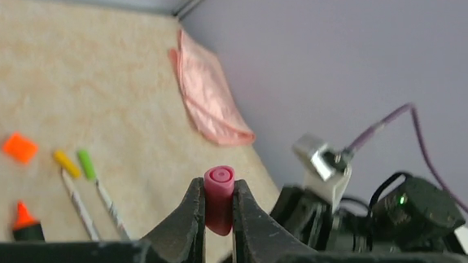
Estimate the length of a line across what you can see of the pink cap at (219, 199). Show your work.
Real span ≈ 2.9 cm
Edges: (219, 166), (219, 234)
Apparent span = 234 - 166 = 68 px
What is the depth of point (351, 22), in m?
0.749
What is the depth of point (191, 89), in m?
0.738
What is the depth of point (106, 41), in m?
0.582
